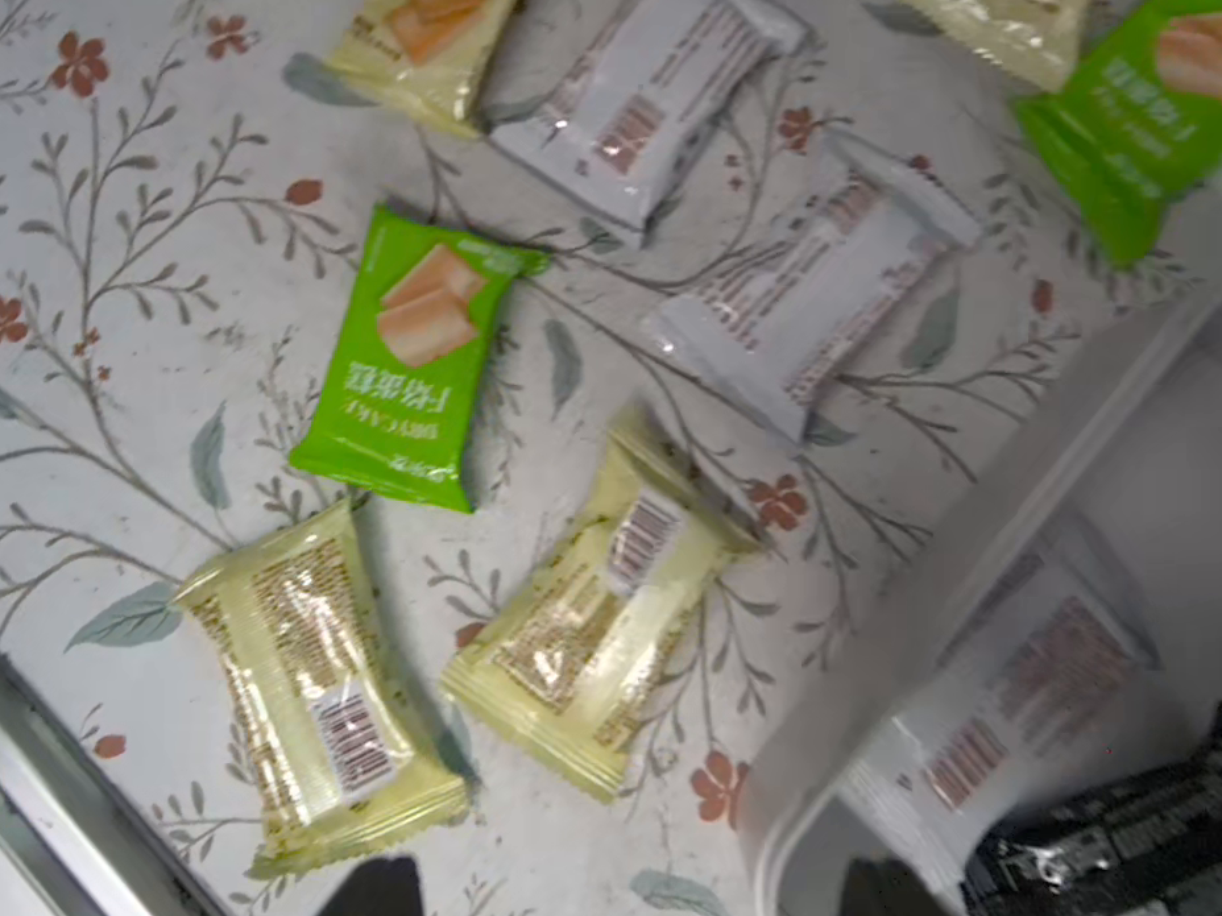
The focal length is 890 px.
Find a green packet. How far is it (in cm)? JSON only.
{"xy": [1168, 100], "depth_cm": 25.1}
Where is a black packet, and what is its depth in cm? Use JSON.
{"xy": [1123, 891], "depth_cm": 21.5}
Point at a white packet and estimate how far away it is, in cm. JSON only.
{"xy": [614, 133], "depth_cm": 25.5}
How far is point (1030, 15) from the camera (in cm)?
25.2
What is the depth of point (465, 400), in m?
0.245
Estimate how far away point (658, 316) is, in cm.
25.2
